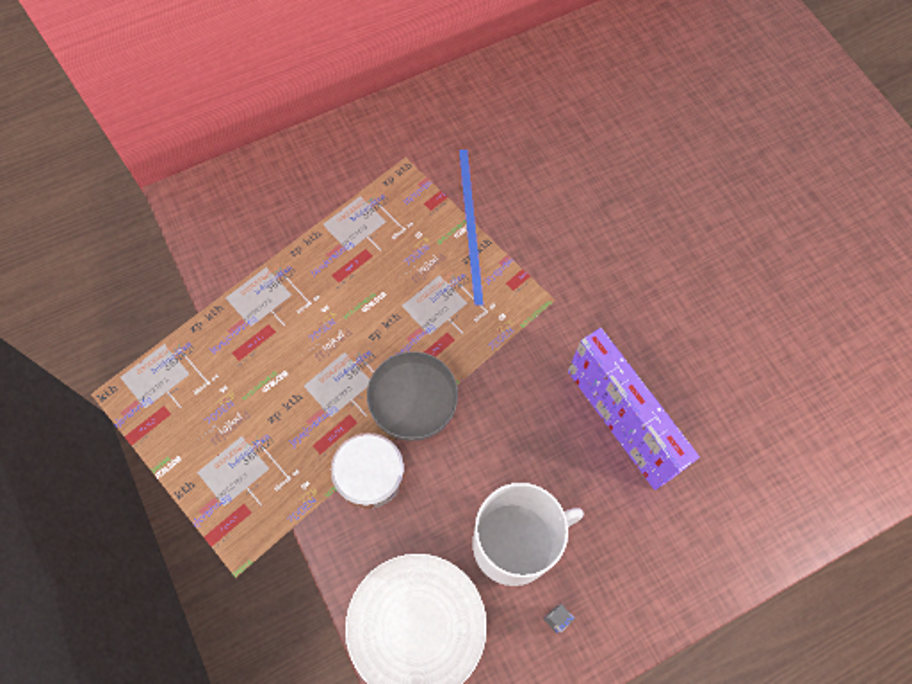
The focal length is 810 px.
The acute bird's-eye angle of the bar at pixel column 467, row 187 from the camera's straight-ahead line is 7°.
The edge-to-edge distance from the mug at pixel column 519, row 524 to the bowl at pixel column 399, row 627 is 0.021 metres.
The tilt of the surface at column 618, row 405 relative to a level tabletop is 89°.
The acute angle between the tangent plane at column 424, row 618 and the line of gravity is 90°.
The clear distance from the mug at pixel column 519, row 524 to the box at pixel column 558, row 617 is 0.036 metres.
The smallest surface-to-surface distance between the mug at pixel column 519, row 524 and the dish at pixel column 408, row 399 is 0.109 metres.
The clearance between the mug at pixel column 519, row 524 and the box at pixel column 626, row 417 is 0.105 metres.
